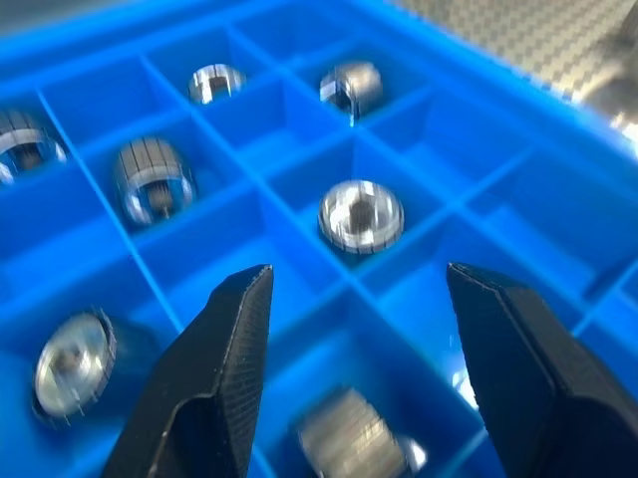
depth at the roller at 350,436: 10.6 cm
measured distance the roller at 350,436 to pixel 42,303: 10.8 cm
pixel 46,381 range from camera: 11.9 cm
